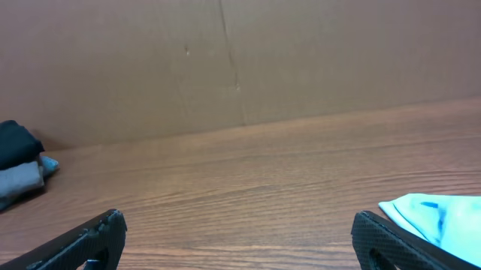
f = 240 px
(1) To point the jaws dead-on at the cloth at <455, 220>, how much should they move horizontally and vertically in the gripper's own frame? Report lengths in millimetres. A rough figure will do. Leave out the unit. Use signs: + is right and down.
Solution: (204, 99)
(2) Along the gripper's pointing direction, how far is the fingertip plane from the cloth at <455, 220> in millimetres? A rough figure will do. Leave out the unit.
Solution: 104
